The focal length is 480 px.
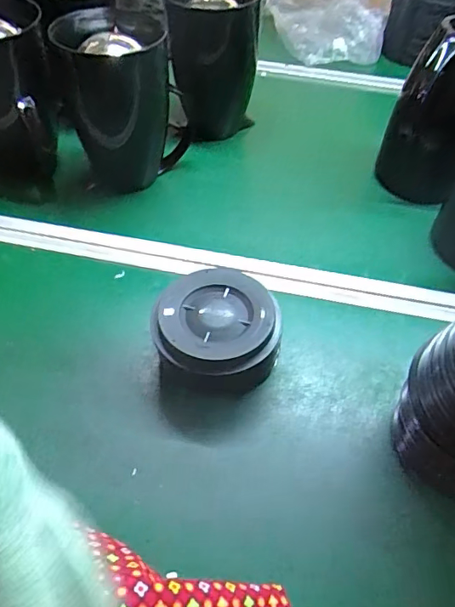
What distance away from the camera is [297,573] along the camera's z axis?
1.203ft

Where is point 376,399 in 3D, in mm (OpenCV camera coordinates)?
(148, 97, 475)

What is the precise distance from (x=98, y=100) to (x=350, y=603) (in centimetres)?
58.3

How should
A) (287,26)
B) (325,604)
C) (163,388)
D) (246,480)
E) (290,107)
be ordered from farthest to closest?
(287,26), (290,107), (163,388), (246,480), (325,604)

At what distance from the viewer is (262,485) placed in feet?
1.36

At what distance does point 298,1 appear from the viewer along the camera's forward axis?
3.581 feet

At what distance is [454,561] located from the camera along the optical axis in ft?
1.23

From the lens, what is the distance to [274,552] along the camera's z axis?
0.38 m

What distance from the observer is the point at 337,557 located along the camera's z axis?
1.236ft

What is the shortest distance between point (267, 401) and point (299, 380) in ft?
0.14

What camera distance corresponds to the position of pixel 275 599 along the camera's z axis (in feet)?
1.02

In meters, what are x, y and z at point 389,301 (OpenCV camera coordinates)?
(0.187, -0.001, 0.560)

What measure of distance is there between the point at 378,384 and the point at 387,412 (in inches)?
1.26

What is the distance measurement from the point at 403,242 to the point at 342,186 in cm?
13.6

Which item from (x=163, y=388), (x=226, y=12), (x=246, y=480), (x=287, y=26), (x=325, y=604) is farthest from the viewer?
(x=287, y=26)

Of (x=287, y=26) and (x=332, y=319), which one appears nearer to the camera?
(x=332, y=319)

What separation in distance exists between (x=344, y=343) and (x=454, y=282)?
21.1 centimetres

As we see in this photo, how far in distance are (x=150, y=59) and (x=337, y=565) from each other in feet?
1.76

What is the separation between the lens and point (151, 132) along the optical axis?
0.63 metres

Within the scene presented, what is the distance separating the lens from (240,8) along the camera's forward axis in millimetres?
657

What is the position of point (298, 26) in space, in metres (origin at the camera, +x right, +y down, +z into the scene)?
(0.152, -0.591, 1.097)

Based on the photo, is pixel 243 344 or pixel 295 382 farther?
pixel 295 382
